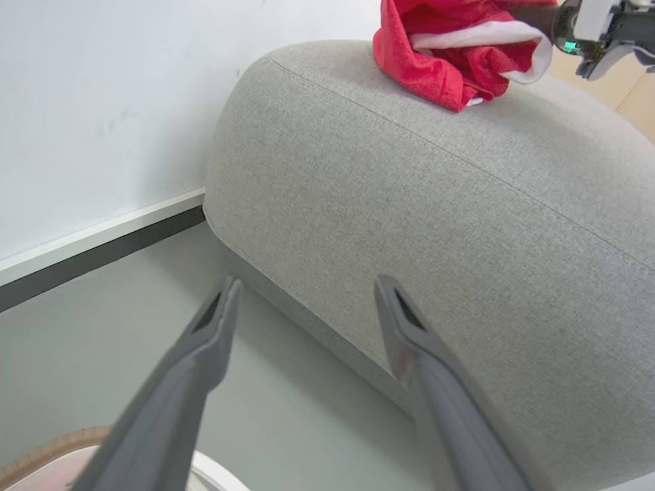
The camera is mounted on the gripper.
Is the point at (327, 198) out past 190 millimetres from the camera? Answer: Yes
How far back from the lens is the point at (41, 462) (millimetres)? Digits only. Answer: 173
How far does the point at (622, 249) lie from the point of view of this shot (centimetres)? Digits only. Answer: 25.4
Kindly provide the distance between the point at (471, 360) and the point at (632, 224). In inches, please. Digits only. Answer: 6.4
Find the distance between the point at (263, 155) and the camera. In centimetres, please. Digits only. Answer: 34.5
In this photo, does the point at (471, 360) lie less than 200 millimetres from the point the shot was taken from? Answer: No
